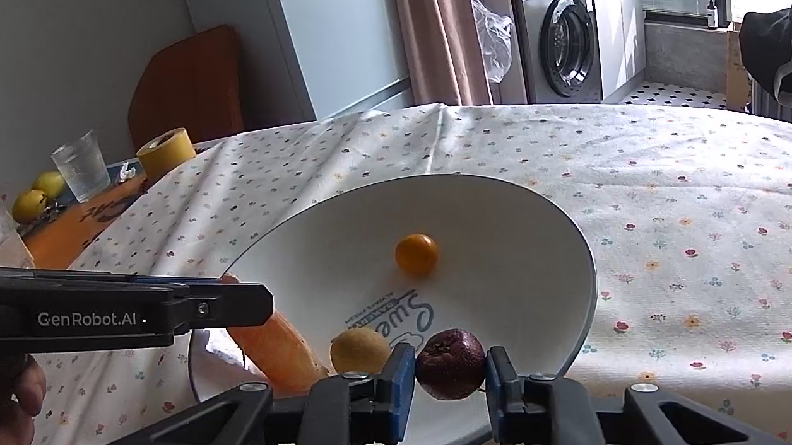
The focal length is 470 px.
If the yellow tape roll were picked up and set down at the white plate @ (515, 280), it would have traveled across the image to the right.
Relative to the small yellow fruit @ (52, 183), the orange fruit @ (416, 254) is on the right in the image.
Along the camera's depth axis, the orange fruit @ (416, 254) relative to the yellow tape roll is closer.
